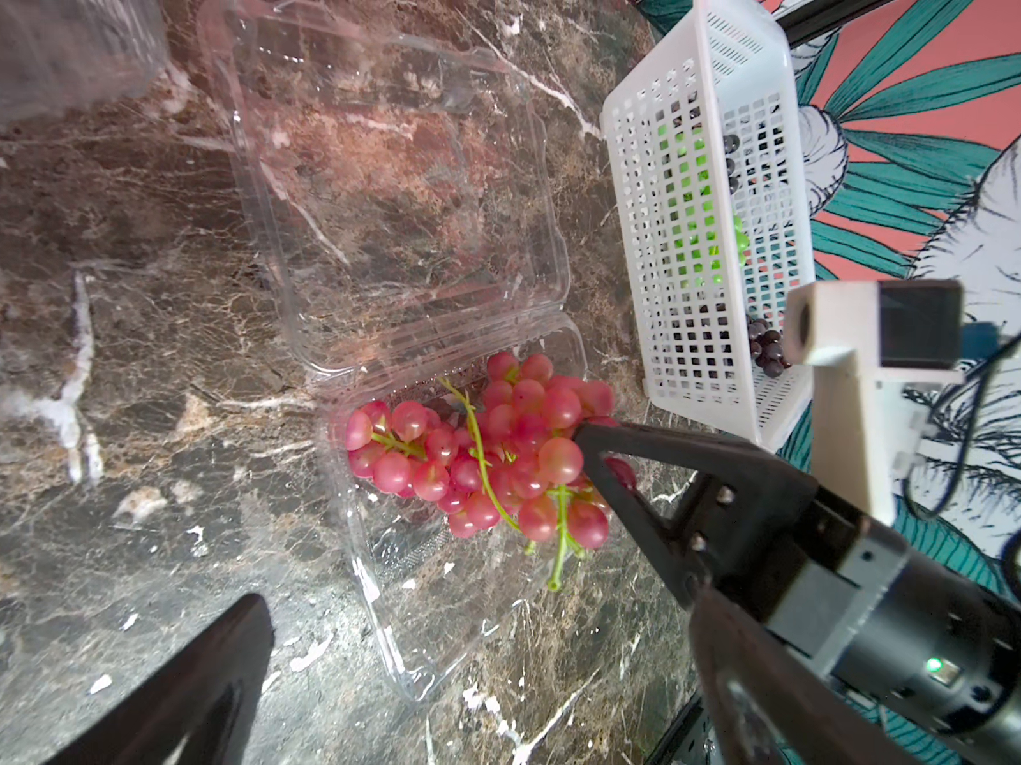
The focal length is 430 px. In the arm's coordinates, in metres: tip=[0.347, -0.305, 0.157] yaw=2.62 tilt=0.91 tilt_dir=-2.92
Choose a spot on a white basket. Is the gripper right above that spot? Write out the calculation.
White basket: pixel (672, 113)
Going straight down, the gripper lands at: (266, 512)
Gap right in the picture: about 0.256 m
Gap up in the picture: about 0.258 m
Picture right, in the arm's axes = (cos(yaw), sin(yaw)) = (cos(2.62), sin(2.62)) = (-0.867, 0.498)
Picture up, in the arm's axes = (-sin(yaw), cos(yaw)) = (-0.498, -0.867)
Move = gap right * picture right + gap up * picture up = 0.256 * (-0.867, 0.498) + 0.258 * (-0.498, -0.867) = (-0.350, -0.096) m
Goal = tip + move = (0.347, -0.305) + (-0.350, -0.096) = (-0.003, -0.401) m
Distance to move = sqrt((-0.350)^2 + (-0.096)^2) = 0.363 m
Lined up (within 0.02 m)? 0.363 >= 0.02, so no
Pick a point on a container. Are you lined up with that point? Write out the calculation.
Container: pixel (391, 166)
Going straight down, the gripper lands at: (266, 512)
Gap right in the picture: about 0.057 m
Gap up in the picture: about 0.174 m
Picture right, in the arm's axes = (cos(yaw), sin(yaw)) = (cos(2.62), sin(2.62)) = (-0.867, 0.498)
Picture up, in the arm's axes = (-sin(yaw), cos(yaw)) = (-0.498, -0.867)
Move = gap right * picture right + gap up * picture up = 0.057 * (-0.867, 0.498) + 0.174 * (-0.498, -0.867) = (-0.136, -0.122) m
Goal = tip + move = (0.347, -0.305) + (-0.136, -0.122) = (0.211, -0.427) m
Distance to move = sqrt((-0.136)^2 + (-0.122)^2) = 0.183 m
Lined up (within 0.02 m)? 0.183 >= 0.02, so no
